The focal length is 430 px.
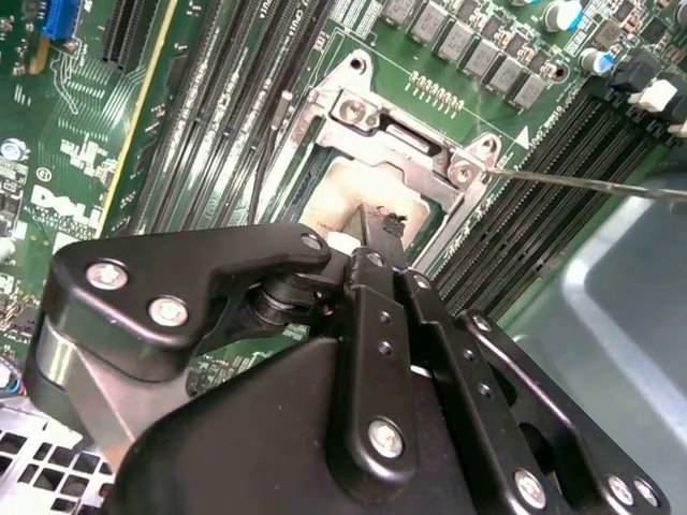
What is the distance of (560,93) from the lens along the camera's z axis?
14.9cm

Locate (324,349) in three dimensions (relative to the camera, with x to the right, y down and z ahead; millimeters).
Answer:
(-4, 19, 85)

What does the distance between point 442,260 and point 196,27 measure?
12.3 cm

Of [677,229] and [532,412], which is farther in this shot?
[677,229]

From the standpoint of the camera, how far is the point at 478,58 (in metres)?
0.136

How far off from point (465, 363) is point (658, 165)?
13.4cm

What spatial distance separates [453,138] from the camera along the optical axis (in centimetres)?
15.6

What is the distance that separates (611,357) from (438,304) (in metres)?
0.080

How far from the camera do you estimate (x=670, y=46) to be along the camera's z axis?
0.143 m

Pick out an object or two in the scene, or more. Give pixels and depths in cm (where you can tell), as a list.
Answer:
- thin wire locking lever (580,182)
- cpu cover (399,138): 14.9 cm

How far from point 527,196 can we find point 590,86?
43 millimetres

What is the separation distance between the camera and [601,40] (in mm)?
138

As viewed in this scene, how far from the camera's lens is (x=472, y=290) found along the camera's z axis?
0.187 metres

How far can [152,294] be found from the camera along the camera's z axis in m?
0.071

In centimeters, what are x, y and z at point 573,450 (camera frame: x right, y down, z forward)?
(4.9, 4.1, 8.9)

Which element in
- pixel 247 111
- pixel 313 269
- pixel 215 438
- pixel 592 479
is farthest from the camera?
pixel 247 111

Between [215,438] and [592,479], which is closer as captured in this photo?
[215,438]

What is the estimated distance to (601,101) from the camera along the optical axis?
141 millimetres
